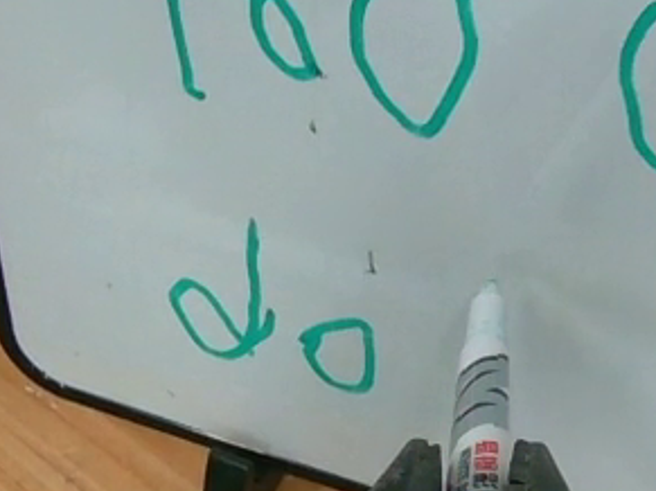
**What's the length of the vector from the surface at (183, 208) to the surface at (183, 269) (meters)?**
0.019m

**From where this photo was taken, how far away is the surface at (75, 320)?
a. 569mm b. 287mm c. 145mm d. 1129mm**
b. 287mm

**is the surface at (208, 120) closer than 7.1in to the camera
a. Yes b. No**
b. No

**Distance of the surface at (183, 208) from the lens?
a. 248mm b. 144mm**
a. 248mm

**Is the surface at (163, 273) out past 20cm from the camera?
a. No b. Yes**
b. Yes

